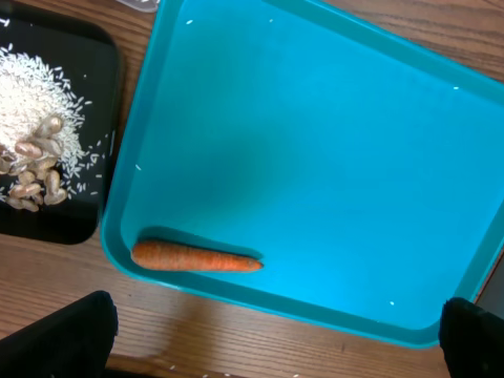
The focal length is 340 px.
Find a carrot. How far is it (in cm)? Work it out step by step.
Position in the image: (158, 255)
Endpoints: (132, 252), (261, 267)
Apparent size = sqrt((261 - 132)^2 + (267 - 252)^2) = 130 px
Physical size: about 12.8 cm
Distance from the camera = focal length * physical size / apparent size = 340 * 12.8 / 130 = 33.5 cm
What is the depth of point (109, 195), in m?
0.316
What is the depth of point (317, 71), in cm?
32.0
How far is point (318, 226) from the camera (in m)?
0.362
